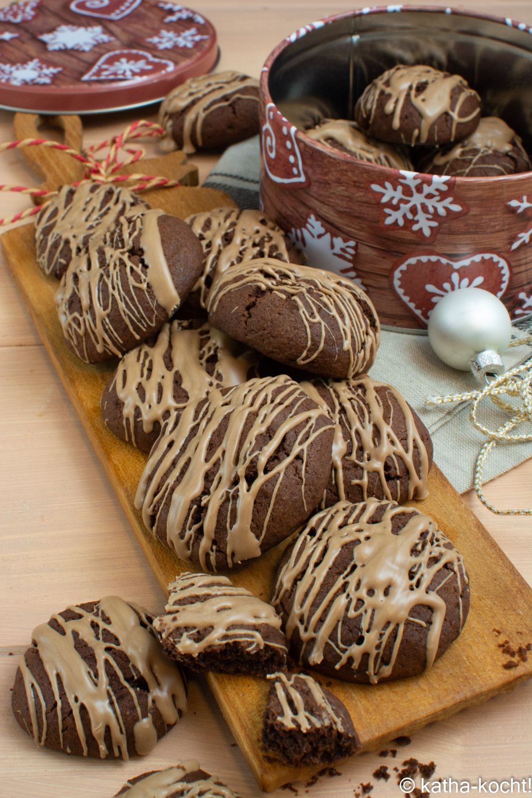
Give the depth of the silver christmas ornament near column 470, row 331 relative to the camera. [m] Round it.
approx. 0.47m
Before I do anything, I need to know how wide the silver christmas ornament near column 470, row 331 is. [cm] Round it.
approx. 4cm
